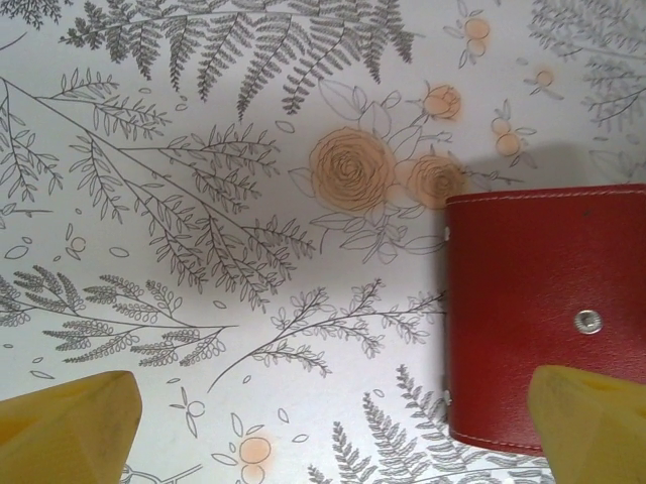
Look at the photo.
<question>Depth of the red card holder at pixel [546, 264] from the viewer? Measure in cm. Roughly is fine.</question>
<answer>15 cm</answer>
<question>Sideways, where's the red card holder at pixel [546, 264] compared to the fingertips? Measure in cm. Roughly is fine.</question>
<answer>Right: 8 cm</answer>
